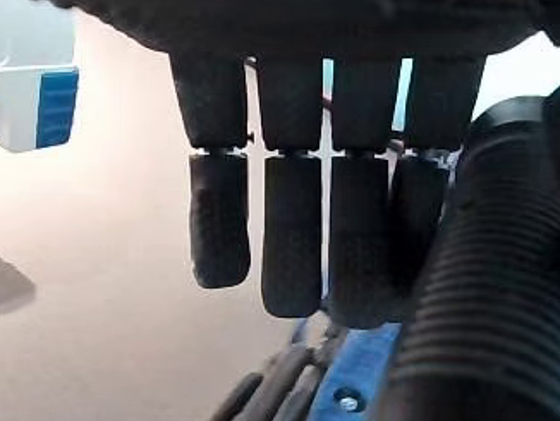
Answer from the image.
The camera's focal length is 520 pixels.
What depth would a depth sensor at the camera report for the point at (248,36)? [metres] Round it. About 0.08 m.
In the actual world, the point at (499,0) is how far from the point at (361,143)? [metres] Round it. About 0.06 m.
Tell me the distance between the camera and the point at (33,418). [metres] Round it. About 0.61 m.
